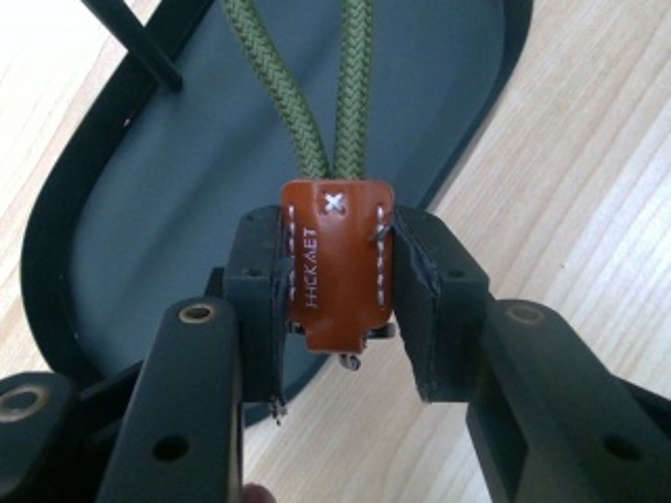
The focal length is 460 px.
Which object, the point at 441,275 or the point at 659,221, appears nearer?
the point at 441,275

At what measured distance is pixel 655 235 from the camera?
0.228 m

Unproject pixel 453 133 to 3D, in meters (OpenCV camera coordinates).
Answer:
(0.059, -0.059, 0.230)

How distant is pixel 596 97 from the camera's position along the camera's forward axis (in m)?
0.230

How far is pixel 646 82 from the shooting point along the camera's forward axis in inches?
9.04

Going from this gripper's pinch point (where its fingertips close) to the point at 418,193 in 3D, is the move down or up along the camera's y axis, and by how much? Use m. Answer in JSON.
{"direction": "up", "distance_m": 0.024}

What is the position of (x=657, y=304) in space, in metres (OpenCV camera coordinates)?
(0.154, 0.026, 0.227)

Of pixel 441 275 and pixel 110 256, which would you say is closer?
pixel 441 275

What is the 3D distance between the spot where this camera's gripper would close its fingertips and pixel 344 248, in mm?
13

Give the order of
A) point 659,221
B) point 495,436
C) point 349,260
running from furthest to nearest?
point 659,221, point 349,260, point 495,436

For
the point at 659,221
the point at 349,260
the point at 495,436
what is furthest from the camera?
the point at 659,221

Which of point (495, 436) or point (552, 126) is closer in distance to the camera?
point (495, 436)

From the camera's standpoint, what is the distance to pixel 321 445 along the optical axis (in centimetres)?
22.7

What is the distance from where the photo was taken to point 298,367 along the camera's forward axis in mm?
224

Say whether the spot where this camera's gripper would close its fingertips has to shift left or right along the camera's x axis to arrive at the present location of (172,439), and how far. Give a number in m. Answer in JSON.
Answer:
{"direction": "left", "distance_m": 0.017}

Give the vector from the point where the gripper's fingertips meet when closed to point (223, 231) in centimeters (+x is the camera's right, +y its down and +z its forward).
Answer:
(-5.6, -0.6, 12.3)

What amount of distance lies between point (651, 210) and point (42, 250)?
0.295 meters

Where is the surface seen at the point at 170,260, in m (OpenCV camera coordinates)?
(-0.085, 0.005, 0.231)

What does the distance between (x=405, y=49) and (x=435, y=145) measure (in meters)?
0.052

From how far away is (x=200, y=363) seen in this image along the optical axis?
0.063 meters

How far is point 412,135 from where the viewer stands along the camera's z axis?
0.757 ft

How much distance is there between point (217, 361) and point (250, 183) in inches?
6.98

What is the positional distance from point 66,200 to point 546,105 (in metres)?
0.241

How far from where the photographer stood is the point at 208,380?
0.196ft

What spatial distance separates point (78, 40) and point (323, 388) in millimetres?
224

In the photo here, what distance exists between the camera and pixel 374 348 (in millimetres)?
228

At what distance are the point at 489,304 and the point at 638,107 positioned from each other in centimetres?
20.9
